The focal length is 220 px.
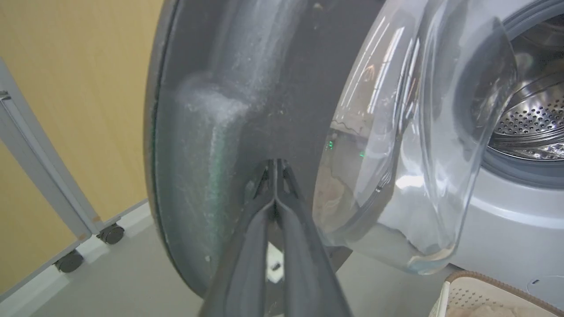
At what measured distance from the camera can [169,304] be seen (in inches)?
19.87

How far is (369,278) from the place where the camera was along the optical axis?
1.861 feet

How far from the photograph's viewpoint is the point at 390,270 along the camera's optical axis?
574mm

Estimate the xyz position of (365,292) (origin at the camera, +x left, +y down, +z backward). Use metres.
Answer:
(-0.221, 0.358, -0.537)

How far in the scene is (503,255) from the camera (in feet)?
1.542

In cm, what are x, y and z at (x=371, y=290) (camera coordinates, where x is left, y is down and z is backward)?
(-23.6, 35.5, -54.0)

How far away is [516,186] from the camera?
410 mm

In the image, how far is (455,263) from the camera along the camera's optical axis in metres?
0.554

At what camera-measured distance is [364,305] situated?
0.513 metres

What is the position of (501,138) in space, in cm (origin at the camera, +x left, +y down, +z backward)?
(-44.2, -2.7, -40.4)

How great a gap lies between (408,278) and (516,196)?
12.39 inches

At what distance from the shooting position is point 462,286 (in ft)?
1.355

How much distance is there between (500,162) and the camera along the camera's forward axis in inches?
16.35
